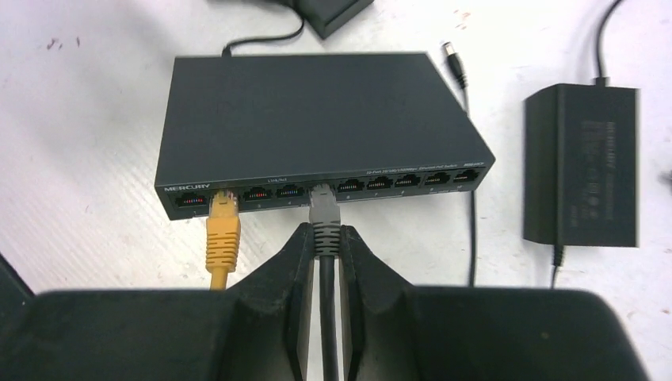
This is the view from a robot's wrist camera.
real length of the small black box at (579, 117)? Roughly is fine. Around 102 millimetres.
